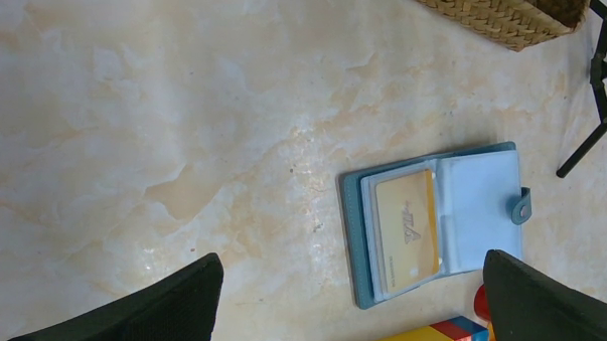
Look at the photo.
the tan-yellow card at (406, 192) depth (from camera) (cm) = 32.4
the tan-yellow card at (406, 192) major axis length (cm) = 8.4
